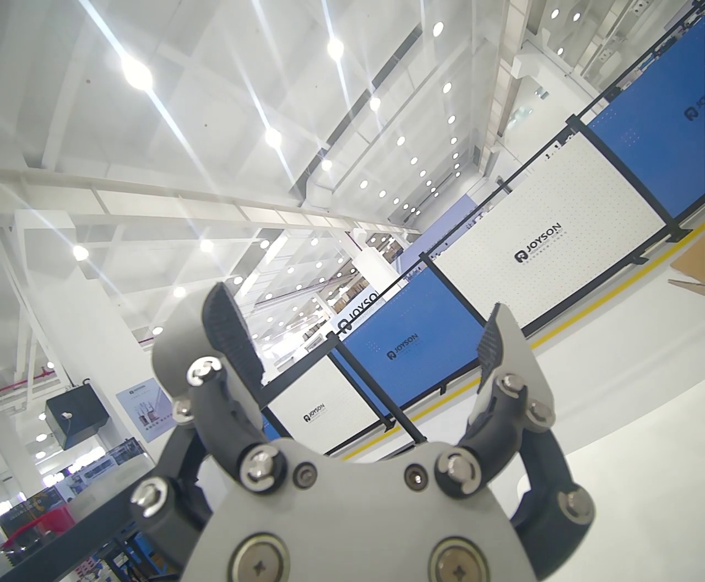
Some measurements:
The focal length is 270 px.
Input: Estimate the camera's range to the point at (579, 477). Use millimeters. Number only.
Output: 398
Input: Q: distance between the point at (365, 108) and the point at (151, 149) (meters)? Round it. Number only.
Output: 6.62
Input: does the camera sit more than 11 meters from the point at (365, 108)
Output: no
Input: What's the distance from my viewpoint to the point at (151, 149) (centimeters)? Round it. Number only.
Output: 595
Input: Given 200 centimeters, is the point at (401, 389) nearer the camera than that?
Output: no
